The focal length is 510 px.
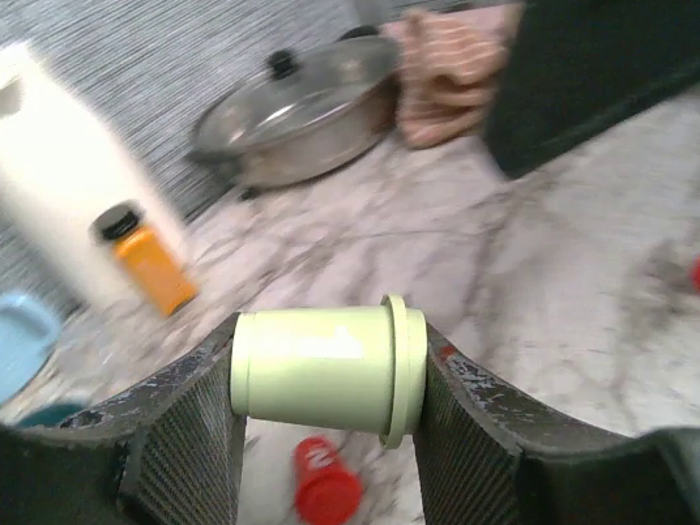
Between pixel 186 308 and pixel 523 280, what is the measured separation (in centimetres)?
30.6

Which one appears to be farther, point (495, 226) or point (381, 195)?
point (381, 195)

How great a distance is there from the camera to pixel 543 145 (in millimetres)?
110

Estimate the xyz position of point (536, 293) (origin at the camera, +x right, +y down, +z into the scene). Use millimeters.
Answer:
(127, 21, 353)

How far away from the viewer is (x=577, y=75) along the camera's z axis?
103mm

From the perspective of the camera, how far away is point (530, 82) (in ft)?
0.351

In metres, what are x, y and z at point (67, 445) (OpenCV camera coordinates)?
(-0.027, 0.017, 0.047)

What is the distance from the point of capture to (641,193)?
0.391 m

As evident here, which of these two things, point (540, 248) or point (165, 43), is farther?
point (165, 43)

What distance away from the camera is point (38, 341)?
0.473 meters

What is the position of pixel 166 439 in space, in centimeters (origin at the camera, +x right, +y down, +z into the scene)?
(-2.6, 2.5, 7.2)

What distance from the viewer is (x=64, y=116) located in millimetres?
440

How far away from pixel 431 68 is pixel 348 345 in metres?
0.450

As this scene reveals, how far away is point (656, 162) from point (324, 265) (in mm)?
285

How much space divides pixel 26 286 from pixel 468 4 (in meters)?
0.710

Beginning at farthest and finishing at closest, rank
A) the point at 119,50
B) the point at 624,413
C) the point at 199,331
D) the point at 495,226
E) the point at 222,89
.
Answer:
the point at 222,89 > the point at 119,50 > the point at 199,331 > the point at 495,226 > the point at 624,413

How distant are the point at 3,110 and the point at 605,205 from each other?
485 millimetres

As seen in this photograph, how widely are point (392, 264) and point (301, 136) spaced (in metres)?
0.191

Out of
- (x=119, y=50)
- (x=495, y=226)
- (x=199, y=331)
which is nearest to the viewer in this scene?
(x=495, y=226)

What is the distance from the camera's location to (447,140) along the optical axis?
554 millimetres

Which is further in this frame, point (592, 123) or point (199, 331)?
point (199, 331)

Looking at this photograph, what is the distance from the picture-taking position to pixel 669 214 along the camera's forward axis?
1.199 feet

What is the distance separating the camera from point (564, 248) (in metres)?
0.375
